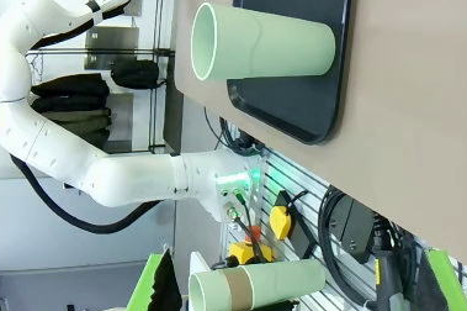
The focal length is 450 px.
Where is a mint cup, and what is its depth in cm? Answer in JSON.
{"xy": [239, 43], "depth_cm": 45.8}
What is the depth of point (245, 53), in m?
0.468
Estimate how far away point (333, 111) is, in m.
0.528
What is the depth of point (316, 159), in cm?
58.3
